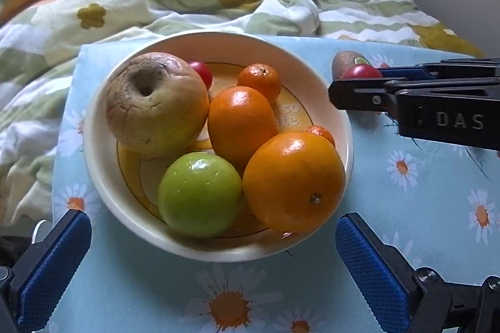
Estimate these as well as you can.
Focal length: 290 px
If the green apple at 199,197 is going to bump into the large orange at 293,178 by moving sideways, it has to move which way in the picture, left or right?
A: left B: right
B: right
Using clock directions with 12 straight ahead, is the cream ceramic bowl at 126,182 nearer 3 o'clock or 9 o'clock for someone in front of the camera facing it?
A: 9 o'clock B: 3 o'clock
B: 3 o'clock
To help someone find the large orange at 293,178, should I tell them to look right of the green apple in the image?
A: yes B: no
A: yes
